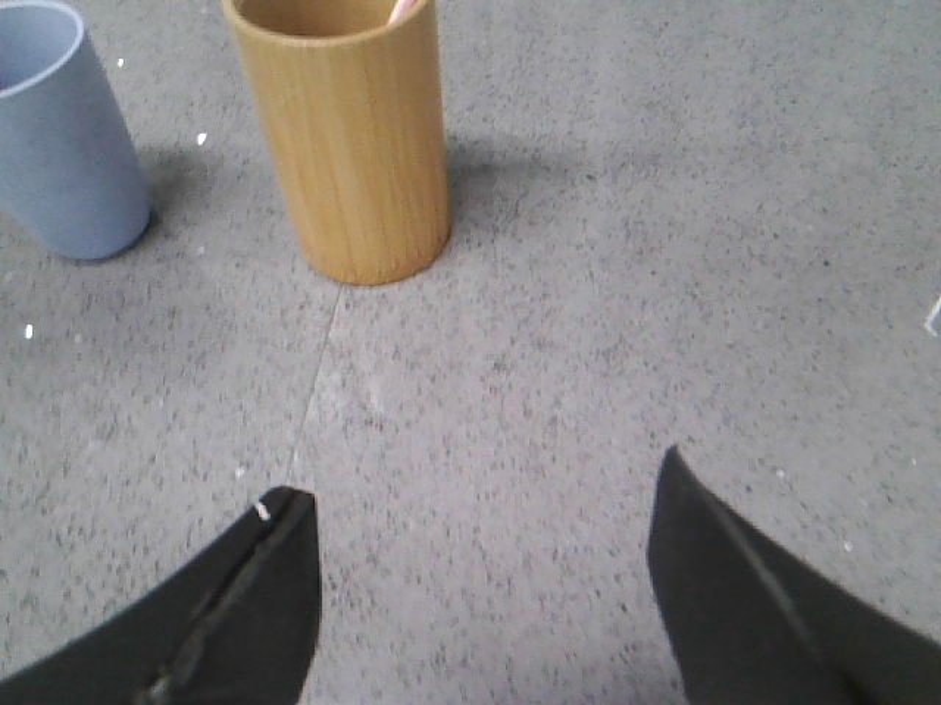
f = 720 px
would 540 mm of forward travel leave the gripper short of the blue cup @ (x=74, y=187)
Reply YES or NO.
NO
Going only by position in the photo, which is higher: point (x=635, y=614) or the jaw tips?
The jaw tips are higher in the photo.
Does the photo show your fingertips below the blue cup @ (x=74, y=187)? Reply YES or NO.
YES.
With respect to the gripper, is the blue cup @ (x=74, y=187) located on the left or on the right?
For the blue cup @ (x=74, y=187), it's left.
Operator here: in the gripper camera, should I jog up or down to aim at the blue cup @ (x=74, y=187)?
Up, in the image.
